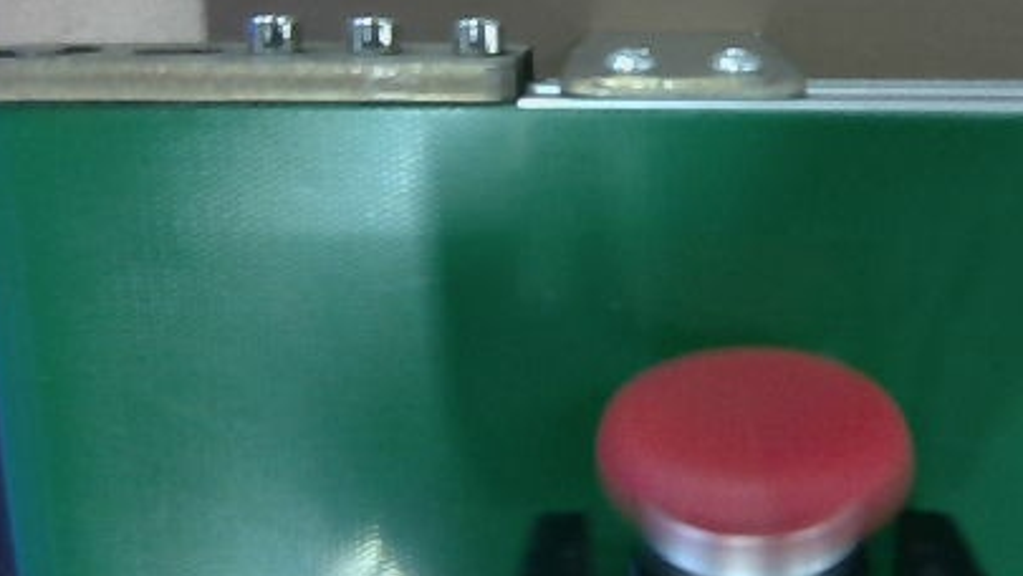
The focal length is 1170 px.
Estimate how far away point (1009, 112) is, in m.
0.160
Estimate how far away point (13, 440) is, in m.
0.171
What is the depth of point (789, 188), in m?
0.163
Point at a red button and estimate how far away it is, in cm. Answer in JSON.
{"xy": [731, 443], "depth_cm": 14.2}
